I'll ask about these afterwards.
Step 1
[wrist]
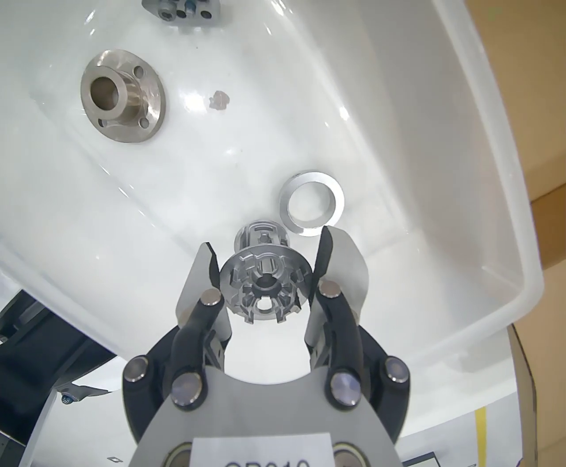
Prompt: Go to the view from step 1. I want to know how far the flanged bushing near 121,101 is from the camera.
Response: It's roughly 12.5 cm from the lens.

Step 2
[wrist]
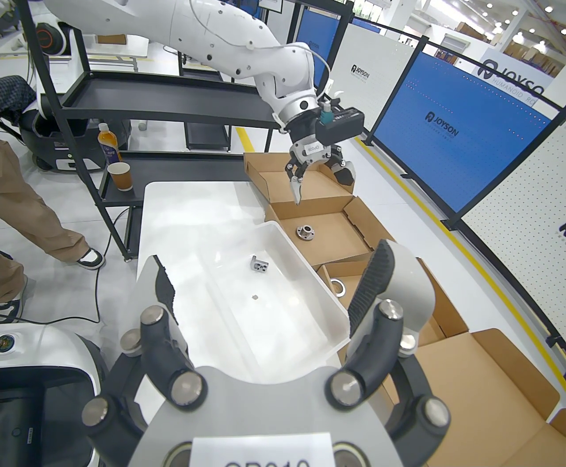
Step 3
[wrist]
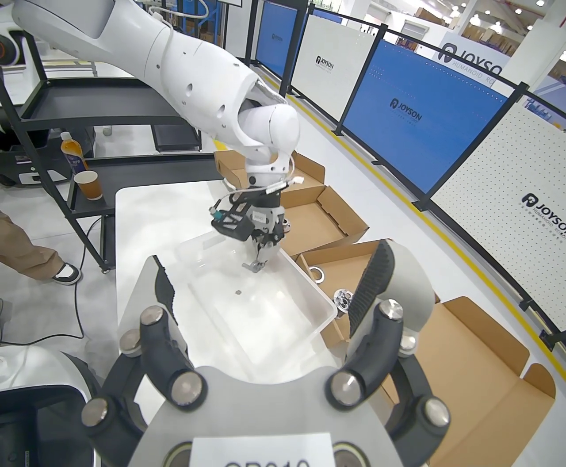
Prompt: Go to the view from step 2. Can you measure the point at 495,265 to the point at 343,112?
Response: My estimate is 197.2 cm.

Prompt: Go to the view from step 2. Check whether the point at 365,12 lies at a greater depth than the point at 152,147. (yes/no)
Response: Yes

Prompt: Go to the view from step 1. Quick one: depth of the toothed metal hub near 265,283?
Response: The depth is 11.3 cm.

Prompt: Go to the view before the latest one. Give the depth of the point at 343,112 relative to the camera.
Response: The camera is 31.1 cm from the point at 343,112.

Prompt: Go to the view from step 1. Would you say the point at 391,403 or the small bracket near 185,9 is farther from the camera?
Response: My answer is the small bracket near 185,9.

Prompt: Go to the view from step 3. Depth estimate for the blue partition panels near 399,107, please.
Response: It's 180.5 cm away.

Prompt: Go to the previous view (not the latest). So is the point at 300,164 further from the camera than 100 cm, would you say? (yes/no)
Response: No

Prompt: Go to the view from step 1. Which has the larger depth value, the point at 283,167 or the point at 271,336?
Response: I'd go with the point at 271,336.

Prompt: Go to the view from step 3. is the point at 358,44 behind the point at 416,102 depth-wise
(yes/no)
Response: Yes

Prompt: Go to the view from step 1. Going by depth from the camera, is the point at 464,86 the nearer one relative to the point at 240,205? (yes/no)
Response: Yes

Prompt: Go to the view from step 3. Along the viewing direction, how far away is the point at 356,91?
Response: I'd estimate 210.7 cm.

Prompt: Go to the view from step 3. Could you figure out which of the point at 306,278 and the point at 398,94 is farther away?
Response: The point at 398,94, I'd say.

